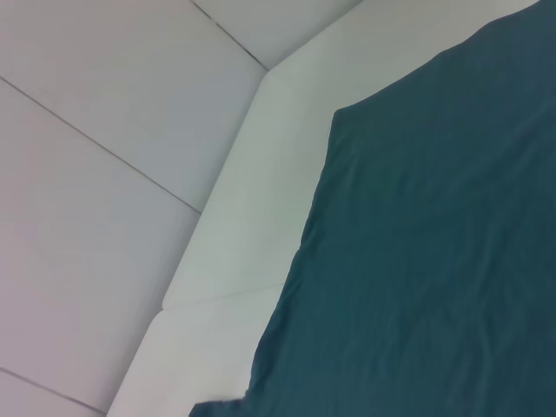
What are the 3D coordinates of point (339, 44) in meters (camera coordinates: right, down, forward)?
(0.100, -0.295, 0.939)

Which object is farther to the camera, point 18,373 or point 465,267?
point 18,373

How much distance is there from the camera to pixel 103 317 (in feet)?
2.807

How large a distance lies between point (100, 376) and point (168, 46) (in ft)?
2.002

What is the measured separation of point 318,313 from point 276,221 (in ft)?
0.720

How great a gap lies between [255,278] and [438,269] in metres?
0.297

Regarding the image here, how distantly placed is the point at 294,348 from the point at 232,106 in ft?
2.218

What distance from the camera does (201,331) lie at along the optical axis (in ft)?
2.375

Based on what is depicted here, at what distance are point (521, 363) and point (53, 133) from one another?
776 mm

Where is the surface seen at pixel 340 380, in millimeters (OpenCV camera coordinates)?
(51, 150, 467)

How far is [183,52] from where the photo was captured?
1.040 meters

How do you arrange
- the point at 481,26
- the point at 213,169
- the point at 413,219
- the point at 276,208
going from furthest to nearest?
the point at 213,169 > the point at 276,208 > the point at 481,26 > the point at 413,219

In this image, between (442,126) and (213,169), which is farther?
(213,169)

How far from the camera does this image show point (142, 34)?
38.90 inches

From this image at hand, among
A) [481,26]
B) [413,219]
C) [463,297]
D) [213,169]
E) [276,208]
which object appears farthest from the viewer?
[213,169]

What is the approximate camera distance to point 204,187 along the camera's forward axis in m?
1.023

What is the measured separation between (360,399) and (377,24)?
0.628 metres

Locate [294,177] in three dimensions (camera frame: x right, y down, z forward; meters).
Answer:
(0.017, -0.049, 0.774)

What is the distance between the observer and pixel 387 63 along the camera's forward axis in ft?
2.467

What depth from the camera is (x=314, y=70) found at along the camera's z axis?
37.79 inches

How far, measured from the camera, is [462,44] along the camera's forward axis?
628 millimetres

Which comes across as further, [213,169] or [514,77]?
[213,169]

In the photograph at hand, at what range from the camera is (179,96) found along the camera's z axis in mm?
1022
